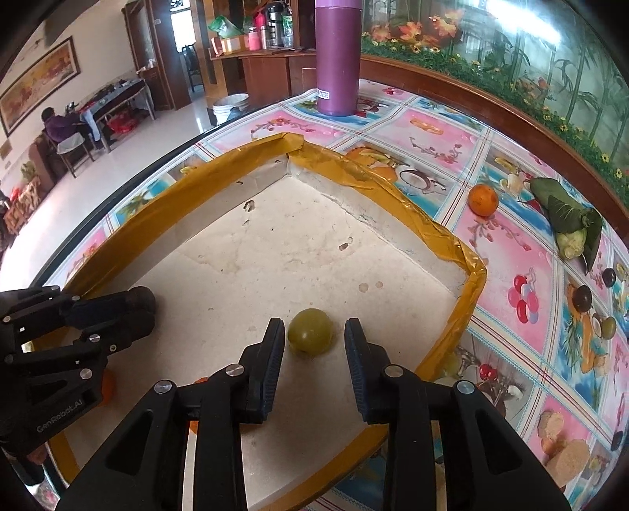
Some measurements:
How wide is the green fruit seen at column 311, row 327 from the gripper's point of view? Tell me briefly. Answer: Approximately 0.9in.
